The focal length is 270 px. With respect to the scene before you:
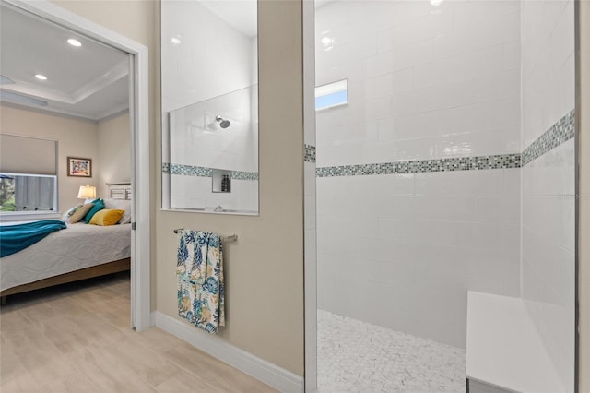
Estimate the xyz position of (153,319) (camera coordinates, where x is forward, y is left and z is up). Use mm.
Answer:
(2230, 1187, -1032)

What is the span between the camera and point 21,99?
183 inches

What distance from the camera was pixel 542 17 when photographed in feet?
3.91

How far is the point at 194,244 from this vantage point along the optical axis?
1.84m

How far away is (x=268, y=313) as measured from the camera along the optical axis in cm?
155

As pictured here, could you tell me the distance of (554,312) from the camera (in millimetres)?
1001

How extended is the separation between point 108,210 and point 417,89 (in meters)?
4.39

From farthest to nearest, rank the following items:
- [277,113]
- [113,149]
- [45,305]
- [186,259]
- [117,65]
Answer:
[113,149]
[117,65]
[45,305]
[186,259]
[277,113]

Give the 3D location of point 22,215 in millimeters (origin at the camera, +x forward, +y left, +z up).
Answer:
(5082, 5207, -361)

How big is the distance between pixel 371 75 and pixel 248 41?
1028mm

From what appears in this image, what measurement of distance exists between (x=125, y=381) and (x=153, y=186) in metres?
1.38

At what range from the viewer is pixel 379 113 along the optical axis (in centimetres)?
218

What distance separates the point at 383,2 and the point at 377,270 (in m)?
2.18

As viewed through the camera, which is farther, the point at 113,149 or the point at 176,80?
the point at 113,149

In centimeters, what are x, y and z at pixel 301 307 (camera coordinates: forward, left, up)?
(142, -4, -59)

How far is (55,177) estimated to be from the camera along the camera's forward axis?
5.36 metres

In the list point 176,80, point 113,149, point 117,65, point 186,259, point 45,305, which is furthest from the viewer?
point 113,149

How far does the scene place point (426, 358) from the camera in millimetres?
1749

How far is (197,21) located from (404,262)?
264 cm

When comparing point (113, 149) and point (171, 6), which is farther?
point (113, 149)

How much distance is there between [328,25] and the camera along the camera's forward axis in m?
2.46

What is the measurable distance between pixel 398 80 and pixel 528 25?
785mm

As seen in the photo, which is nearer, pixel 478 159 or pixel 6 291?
pixel 478 159
